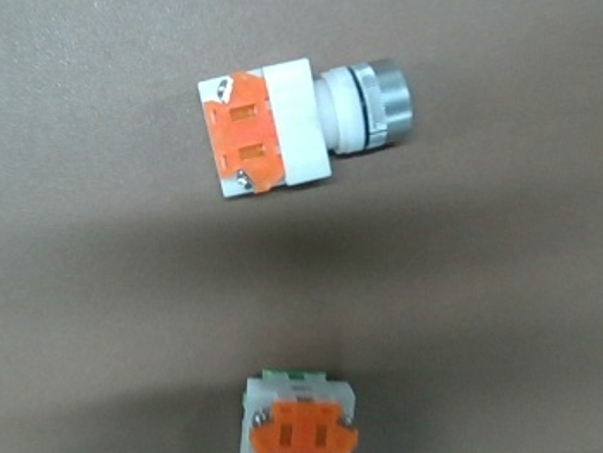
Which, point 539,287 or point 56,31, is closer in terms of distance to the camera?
point 56,31

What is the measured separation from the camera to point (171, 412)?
0.24m

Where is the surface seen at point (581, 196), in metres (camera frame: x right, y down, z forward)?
(0.103, -0.011, 0.251)

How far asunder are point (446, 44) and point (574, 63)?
1.89 inches

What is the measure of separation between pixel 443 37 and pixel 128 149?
11.4 cm

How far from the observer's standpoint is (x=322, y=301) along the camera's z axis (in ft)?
0.79

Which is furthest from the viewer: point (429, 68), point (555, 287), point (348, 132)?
point (555, 287)

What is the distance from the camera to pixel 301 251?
23.8cm

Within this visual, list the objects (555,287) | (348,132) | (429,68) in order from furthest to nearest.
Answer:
(555,287) > (429,68) > (348,132)

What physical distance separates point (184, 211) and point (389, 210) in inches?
2.86

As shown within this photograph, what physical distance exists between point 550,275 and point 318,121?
0.11 meters

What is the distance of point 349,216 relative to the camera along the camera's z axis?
239mm

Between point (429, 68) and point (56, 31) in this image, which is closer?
point (56, 31)

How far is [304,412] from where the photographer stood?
0.22 m

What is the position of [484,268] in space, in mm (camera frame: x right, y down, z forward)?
(67, 16, 250)

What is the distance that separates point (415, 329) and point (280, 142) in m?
0.09

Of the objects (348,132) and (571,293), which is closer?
(348,132)

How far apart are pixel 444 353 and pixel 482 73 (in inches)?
4.04

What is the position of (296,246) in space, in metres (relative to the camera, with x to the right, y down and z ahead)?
(-0.002, 0.007, 0.237)

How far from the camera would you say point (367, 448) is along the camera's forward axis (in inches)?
9.99

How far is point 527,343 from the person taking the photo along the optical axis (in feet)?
0.84

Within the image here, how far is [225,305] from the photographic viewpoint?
9.31 inches

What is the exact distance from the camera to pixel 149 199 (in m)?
0.23
